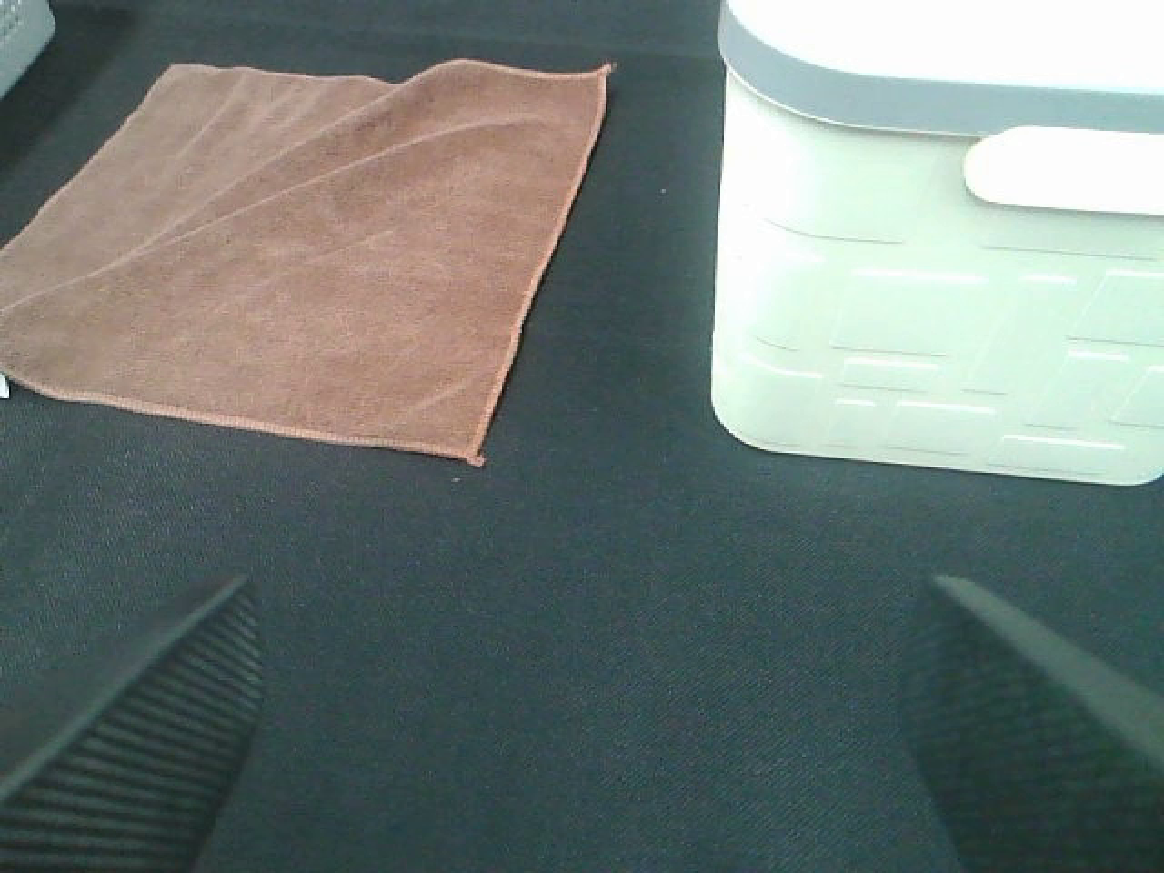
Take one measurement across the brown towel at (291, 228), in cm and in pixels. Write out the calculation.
True span: about 29.9 cm
Edges: (57, 194), (544, 265)
Span in pixels = sqrt((544 - 57)^2 + (265 - 194)^2) = 492 px
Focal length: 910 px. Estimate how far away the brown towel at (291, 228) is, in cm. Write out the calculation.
Distance = focal length * true span / span in pixels = 910 * 29.9 / 492 = 55.3 cm
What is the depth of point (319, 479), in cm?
42.7
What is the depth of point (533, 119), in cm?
60.5
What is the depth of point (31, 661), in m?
0.369
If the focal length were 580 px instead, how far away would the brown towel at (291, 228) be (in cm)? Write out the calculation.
Distance = focal length * true span / span in pixels = 580 * 29.9 / 492 = 35.2 cm
